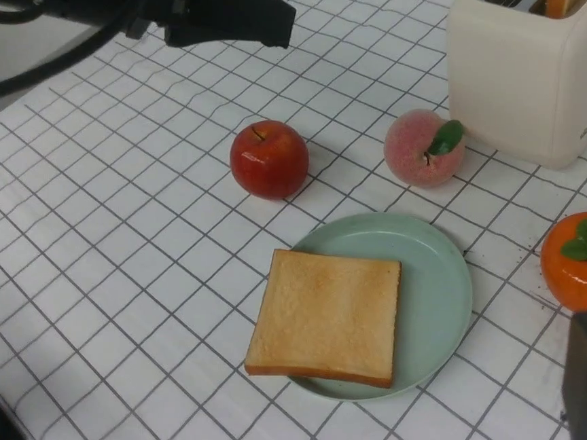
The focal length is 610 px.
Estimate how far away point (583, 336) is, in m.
0.10
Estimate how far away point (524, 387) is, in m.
0.48
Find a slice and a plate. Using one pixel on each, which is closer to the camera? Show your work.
Slice: at (324, 332), depth ≈ 50.9 cm
Plate: at (378, 235), depth ≈ 60.8 cm
Compare the depths: 50.9 < 60.8
Answer: slice
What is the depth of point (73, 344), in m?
0.61
